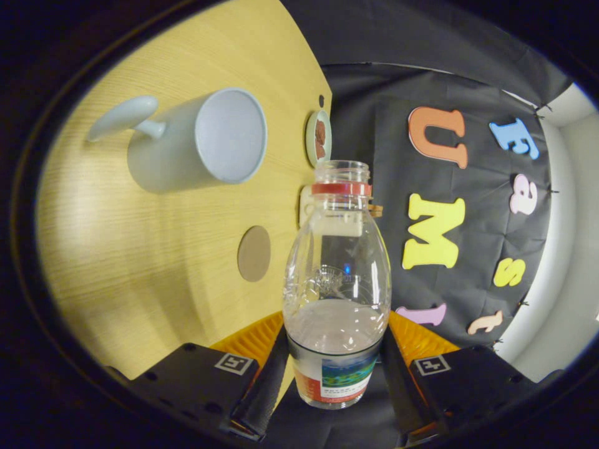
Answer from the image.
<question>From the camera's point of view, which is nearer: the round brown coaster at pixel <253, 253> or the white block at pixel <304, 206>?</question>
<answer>The round brown coaster.</answer>
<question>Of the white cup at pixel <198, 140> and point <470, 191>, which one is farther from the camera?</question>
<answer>Point <470, 191>.</answer>
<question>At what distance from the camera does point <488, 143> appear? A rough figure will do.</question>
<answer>23 inches.</answer>
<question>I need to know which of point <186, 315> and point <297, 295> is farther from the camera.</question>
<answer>Point <186, 315>.</answer>
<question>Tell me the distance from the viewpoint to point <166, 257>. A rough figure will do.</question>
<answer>8 inches.</answer>
